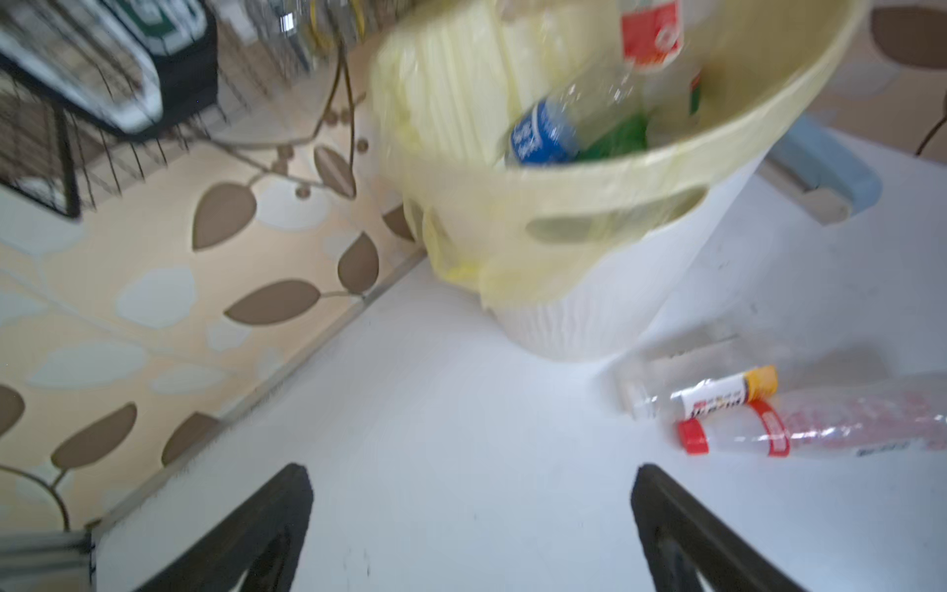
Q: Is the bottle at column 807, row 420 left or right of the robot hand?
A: right
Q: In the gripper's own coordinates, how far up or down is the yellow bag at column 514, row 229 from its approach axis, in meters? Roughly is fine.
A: up: 0.04
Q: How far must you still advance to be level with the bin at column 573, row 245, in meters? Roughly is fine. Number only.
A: 0.11
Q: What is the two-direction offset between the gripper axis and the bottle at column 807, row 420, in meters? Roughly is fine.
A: right: 0.28, down: 0.12
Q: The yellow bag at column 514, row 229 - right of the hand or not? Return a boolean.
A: True
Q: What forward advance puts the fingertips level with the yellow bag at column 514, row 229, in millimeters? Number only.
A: 111
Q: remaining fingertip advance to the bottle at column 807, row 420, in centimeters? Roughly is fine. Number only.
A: 14
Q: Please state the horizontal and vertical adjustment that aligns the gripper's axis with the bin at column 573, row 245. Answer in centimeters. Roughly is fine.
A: right: 6, up: 3
